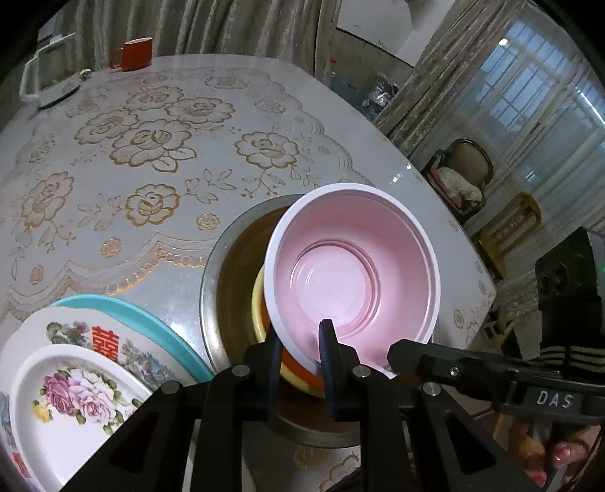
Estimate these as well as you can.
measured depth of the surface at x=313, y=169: 0.288 m
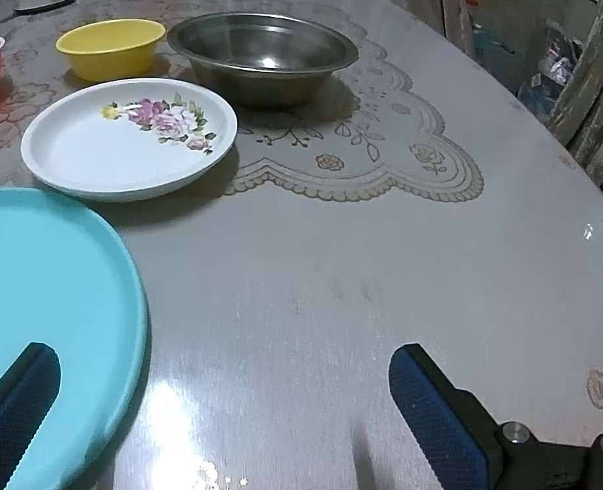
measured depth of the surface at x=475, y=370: 0.203 m
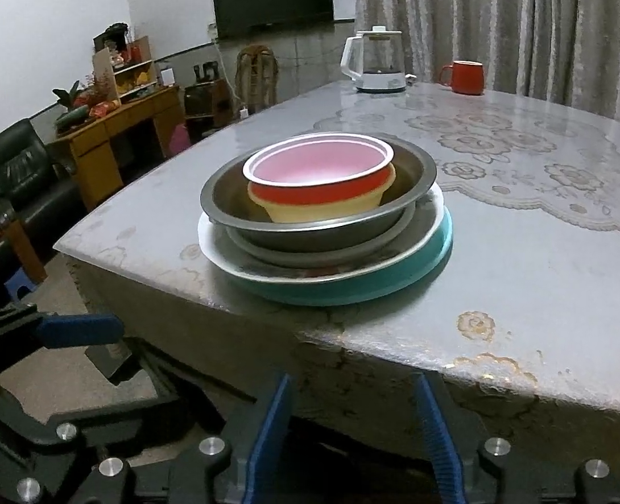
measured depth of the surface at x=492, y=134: 0.515 m
